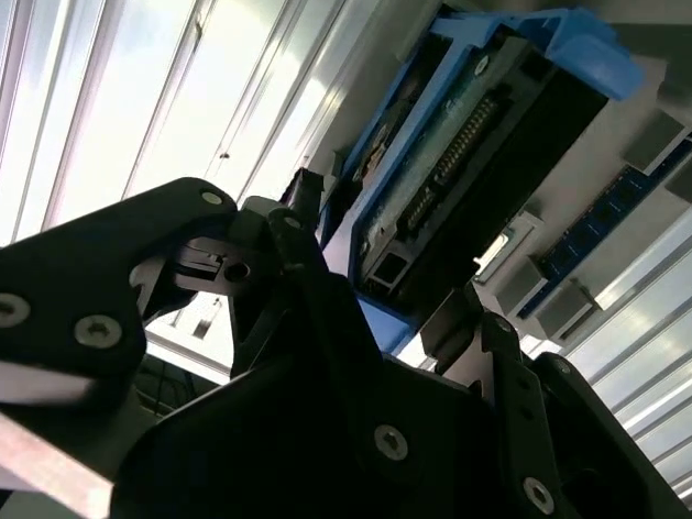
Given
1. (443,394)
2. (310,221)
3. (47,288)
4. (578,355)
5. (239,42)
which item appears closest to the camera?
(47,288)

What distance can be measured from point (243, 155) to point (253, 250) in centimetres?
16.3

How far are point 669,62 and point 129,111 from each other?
0.249 m

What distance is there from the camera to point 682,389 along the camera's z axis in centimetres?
34.0

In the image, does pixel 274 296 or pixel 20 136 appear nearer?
pixel 274 296

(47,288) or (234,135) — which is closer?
(47,288)

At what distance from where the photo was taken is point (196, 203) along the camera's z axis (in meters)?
0.103

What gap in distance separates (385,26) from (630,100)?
0.443 feet

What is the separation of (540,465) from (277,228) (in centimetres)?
7.8

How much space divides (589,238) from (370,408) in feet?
0.741

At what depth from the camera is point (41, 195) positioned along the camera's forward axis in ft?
0.895

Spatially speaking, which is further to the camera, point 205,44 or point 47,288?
point 205,44

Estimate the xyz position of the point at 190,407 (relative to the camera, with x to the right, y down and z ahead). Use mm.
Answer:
(-24, 23, 68)

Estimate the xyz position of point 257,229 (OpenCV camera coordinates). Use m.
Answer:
(-0.023, -0.008, 0.114)

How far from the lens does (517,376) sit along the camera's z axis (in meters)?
0.099

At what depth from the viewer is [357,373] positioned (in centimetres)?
7.7

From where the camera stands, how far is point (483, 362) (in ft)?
0.350

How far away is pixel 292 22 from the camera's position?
0.720 ft

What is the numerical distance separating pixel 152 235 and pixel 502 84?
0.079m

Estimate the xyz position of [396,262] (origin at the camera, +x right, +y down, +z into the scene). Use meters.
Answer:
(0.013, 0.001, 0.110)

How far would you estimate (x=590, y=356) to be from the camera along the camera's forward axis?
0.327 metres

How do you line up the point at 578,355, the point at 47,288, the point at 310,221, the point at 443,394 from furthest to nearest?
1. the point at 578,355
2. the point at 310,221
3. the point at 443,394
4. the point at 47,288

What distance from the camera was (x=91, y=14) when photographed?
22.0 centimetres
